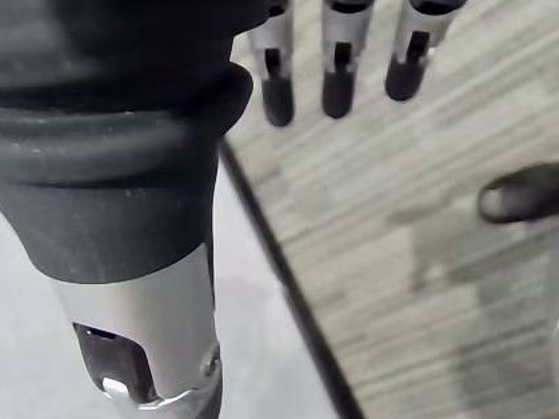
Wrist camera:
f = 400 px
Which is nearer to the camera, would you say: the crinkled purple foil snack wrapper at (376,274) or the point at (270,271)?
can't see any crinkled purple foil snack wrapper
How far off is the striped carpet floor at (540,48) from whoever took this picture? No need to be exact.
475 mm
